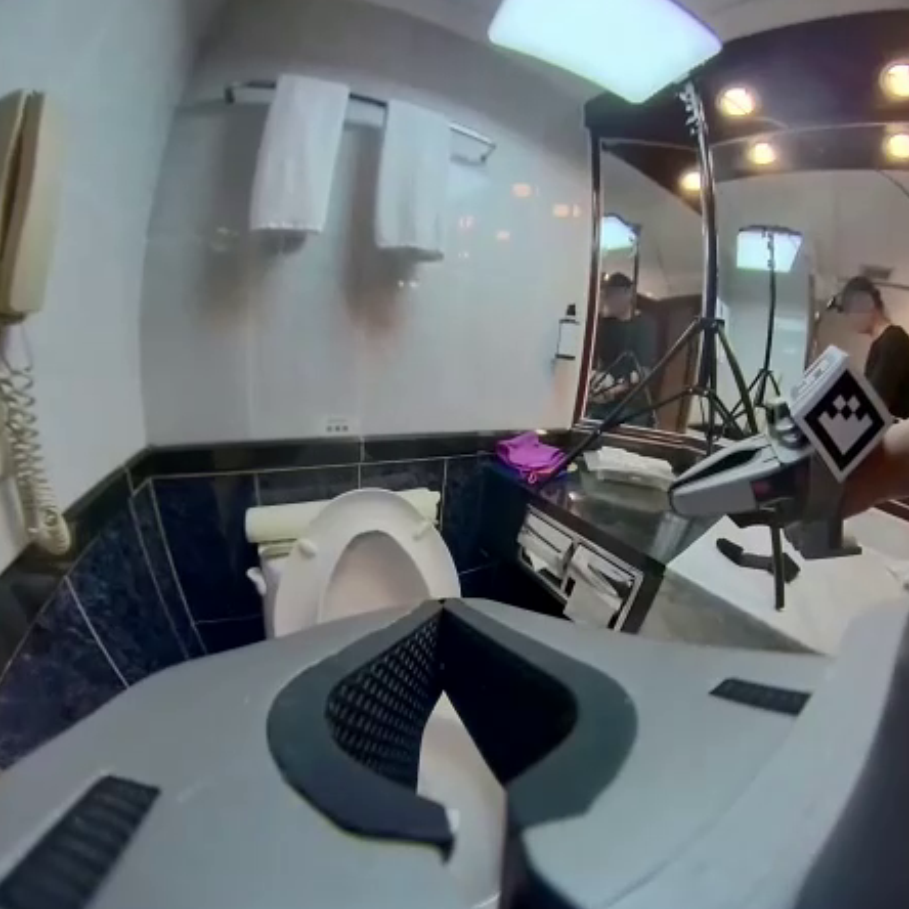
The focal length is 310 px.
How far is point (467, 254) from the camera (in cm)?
68.6
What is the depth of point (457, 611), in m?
0.097
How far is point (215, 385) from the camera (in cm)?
53.0
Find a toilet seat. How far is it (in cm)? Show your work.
Location: (369, 551)
Edges: (286, 570), (440, 536)
Size in the image = sqrt((440 - 286)^2 + (570 - 536)^2) = 158 px
Physical size ≈ 29.0 cm
Distance = focal length * physical size / size in the image = 310 * 29.0 / 158 = 56.9 cm
